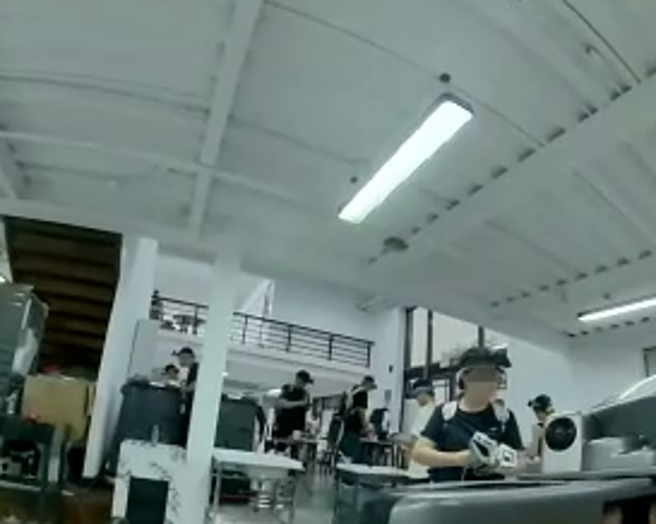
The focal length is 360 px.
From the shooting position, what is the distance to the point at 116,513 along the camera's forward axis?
65.73 inches

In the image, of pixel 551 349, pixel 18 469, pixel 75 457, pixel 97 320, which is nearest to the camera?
pixel 18 469

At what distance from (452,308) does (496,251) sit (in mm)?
1083

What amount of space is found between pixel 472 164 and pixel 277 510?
3.27 m

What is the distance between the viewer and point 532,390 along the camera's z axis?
18.379ft

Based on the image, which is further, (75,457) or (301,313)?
(301,313)

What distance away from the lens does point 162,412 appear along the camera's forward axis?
107.58 inches

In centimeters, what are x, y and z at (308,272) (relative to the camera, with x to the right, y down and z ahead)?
(-18.9, 10.4, 368.5)

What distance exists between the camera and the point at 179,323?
215.99 inches

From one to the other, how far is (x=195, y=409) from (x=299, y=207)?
1.92m

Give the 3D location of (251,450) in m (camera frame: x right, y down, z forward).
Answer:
(-0.682, 1.714, 2.958)

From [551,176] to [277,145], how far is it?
5.887 ft

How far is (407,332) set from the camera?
20.950 ft

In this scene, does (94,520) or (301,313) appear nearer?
(94,520)

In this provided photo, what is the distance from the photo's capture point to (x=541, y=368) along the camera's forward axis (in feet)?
18.32

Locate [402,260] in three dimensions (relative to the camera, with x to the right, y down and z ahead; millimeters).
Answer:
(756, -23, 3802)

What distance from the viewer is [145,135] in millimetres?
2414

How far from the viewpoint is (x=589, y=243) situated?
3.16m

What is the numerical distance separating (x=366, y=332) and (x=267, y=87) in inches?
187.23

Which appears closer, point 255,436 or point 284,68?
point 284,68

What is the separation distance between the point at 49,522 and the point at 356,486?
104.98 inches

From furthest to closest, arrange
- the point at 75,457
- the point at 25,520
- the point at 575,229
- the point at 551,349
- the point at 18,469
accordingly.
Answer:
the point at 551,349, the point at 575,229, the point at 75,457, the point at 18,469, the point at 25,520

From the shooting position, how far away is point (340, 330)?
19.689 ft
